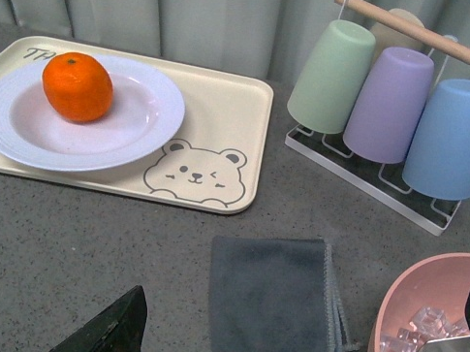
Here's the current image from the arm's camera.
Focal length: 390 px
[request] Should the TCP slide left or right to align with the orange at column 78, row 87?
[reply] Left, judging by the image.
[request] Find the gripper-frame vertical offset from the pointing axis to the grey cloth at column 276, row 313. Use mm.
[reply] Shift 182 mm down.
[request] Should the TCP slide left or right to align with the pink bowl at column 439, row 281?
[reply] Right, judging by the image.
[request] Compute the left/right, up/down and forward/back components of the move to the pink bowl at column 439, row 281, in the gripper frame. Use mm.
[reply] Move the gripper 133 mm right, 139 mm down and 168 mm forward.
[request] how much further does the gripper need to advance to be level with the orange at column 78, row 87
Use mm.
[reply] Roughly 373 mm ahead of the tips.
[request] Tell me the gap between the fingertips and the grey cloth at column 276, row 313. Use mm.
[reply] The gap is 253 mm.
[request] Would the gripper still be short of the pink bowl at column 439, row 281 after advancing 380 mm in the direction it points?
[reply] no
